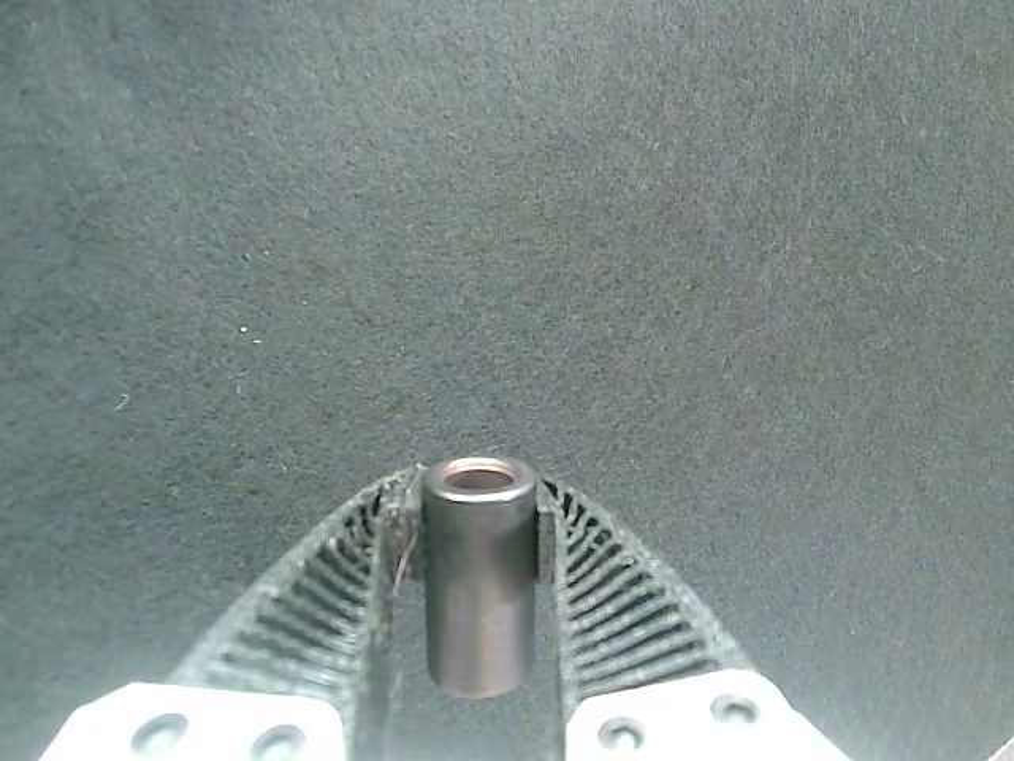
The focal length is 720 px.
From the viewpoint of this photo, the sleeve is 122 millimeters away.
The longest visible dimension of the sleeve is 42 millimeters.
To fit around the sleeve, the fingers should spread 20 millimeters.
